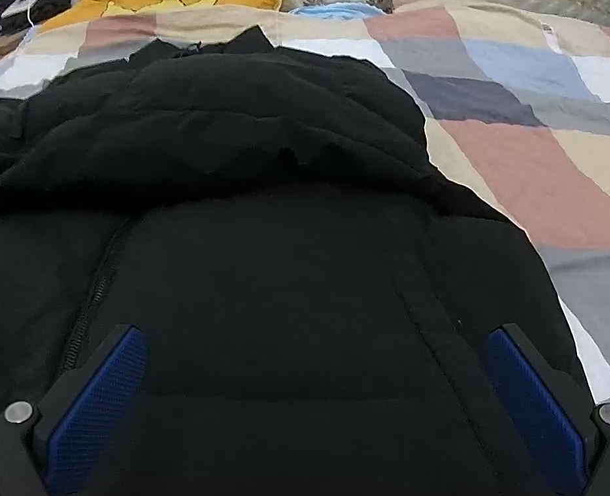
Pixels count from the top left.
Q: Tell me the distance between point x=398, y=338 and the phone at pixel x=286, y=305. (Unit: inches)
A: Not in view
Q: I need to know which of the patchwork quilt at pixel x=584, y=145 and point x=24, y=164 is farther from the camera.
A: The patchwork quilt at pixel x=584, y=145
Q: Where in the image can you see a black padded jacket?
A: x=222, y=171
